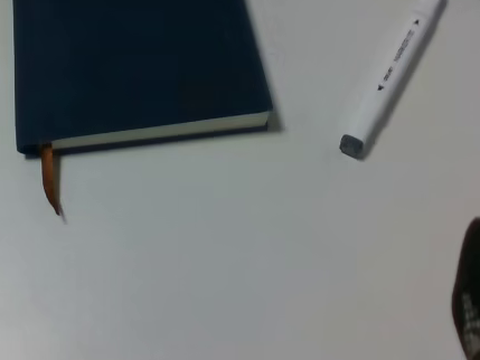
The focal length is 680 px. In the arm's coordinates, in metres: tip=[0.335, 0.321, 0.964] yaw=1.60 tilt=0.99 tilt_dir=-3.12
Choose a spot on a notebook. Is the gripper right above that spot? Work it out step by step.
Notebook: at (125, 20)
Where the gripper would land: below the picture
Gap right in the picture ~ -0.014 m
Gap up in the picture ~ 0.257 m
Picture right, in the arm's axes = (cos(yaw), sin(yaw)) = (cos(1.60), sin(1.60)) = (-0.029, 1.000)
Picture up, in the arm's axes = (-sin(yaw), cos(yaw)) = (-1.000, -0.029)
Move = gap right * picture right + gap up * picture up = -0.014 * (-0.029, 1.000) + 0.257 * (-1.000, -0.029) = (-0.257, -0.021) m
Goal = tip + move = (0.335, 0.321) + (-0.257, -0.021) = (0.078, 0.300) m
Distance to move = sqrt((-0.257)**2 + (-0.021)**2) = 0.258 m
Lined up (within 0.02 m)? 0.258 >= 0.02, so no
